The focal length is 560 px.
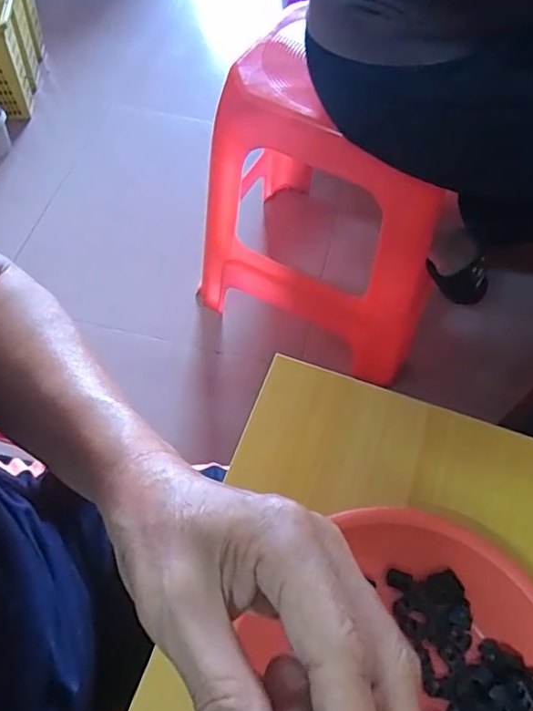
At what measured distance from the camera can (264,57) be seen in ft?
2.32

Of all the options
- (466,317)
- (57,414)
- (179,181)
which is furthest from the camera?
(179,181)

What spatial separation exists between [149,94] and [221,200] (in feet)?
2.17

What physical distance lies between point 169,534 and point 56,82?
1.49 m

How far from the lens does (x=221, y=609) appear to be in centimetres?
19.3

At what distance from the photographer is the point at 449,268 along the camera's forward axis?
861mm

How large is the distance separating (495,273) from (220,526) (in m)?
1.01

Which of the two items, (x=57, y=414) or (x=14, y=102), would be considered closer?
(x=57, y=414)

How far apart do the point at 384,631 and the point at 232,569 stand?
5.3 centimetres

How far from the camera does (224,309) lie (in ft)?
3.28

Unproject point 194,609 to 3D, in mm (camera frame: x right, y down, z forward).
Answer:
(-23, 81, 191)

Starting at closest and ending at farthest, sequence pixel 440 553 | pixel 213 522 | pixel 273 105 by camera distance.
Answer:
pixel 213 522
pixel 440 553
pixel 273 105

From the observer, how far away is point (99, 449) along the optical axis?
0.26 meters

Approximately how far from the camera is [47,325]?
1.097 feet

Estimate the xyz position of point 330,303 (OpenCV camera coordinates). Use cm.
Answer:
(10.1, -8.7, 87.6)

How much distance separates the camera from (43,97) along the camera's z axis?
1.38m

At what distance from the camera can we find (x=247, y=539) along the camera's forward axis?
0.20 m

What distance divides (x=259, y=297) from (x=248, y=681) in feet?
2.60

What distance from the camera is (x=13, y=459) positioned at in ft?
1.64

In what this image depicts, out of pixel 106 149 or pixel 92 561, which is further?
pixel 106 149

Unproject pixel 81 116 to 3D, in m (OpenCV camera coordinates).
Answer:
(-0.455, -0.598, 1.362)

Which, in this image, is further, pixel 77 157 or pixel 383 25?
pixel 77 157

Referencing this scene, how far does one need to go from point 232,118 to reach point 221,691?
0.69 metres
